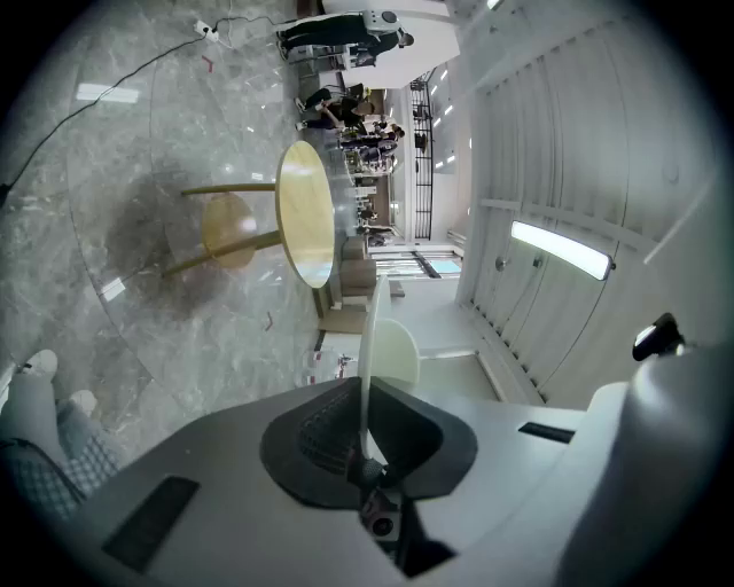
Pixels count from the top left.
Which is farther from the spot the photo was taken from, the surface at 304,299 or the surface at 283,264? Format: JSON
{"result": "surface at 304,299"}

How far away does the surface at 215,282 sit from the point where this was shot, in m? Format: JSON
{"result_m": 0.84}

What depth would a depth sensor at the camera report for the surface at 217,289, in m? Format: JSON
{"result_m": 0.85}

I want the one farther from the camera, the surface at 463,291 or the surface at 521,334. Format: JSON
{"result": "surface at 463,291"}

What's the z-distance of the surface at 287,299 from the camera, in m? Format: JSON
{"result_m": 1.76}

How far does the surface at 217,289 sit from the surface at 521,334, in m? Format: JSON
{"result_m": 3.13}

